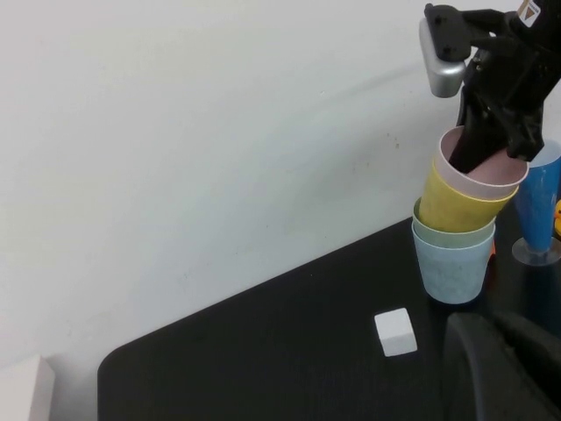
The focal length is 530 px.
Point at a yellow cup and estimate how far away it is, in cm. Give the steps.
Position in the image: (449, 210)
Edge pixels: (424, 192), (495, 215)
Size in pixels = √((495 - 424)² + (215 - 192)²) = 75 px
Physical size ≈ 6.5 cm
Distance = focal length × physical size / size in pixels = 530 × 6.5 / 75 = 45.9 cm
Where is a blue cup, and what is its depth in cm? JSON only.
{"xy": [536, 196], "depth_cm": 54.4}
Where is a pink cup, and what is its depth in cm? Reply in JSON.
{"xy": [497, 177], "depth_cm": 45.0}
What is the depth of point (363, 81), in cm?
62.0
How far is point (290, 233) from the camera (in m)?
0.690
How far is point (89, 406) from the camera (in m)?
0.716
